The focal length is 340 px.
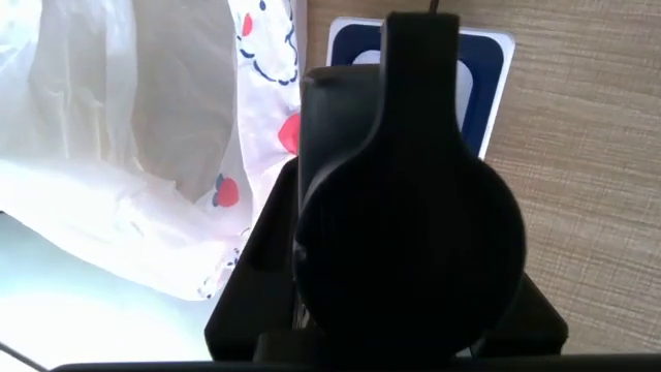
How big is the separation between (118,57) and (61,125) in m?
0.073

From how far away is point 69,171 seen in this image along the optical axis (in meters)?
0.272

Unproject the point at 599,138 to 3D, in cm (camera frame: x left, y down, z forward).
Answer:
(-16.3, -2.8, 20.1)

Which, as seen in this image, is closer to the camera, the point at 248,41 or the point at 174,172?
the point at 248,41

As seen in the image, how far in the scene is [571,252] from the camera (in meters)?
0.214

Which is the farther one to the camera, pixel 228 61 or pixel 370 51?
pixel 228 61

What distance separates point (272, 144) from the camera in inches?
7.32

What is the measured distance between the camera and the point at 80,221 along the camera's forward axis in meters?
0.258

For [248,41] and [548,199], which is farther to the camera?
[548,199]

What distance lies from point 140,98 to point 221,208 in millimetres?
123

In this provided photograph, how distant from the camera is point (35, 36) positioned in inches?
9.82

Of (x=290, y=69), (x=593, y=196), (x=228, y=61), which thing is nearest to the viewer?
(x=290, y=69)

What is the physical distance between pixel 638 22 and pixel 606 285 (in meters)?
0.156

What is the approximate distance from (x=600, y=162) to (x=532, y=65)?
7.2cm

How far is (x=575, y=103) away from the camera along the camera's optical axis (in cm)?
20.2

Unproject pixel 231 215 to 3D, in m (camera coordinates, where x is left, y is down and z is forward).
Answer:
(0.081, 0.025, 0.282)

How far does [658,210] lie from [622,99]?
0.068m

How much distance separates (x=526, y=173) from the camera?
216 mm

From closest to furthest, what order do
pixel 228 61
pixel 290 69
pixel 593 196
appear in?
pixel 290 69
pixel 593 196
pixel 228 61

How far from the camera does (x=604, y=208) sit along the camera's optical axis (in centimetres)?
20.5

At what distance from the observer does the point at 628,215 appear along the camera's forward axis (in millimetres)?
201

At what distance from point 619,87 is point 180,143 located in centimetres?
31.9

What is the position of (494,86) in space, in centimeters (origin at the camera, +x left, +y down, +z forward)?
(-7.8, -4.7, 15.9)
